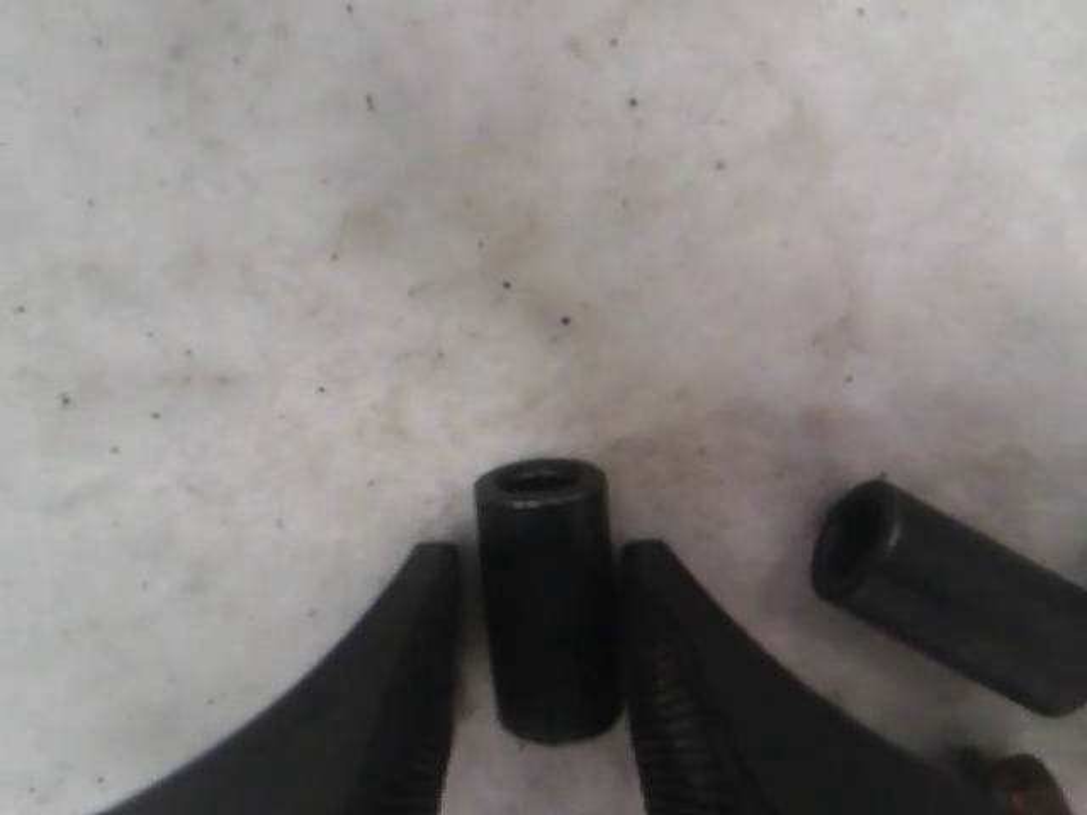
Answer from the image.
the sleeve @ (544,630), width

The width across the sleeve @ (544,630) works out to 1.7 cm.

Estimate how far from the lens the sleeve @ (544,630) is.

The sleeve @ (544,630) is at a depth of 10.5 cm.

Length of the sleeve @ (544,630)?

The object referred to as the sleeve @ (544,630) is roughly 3.7 cm long.

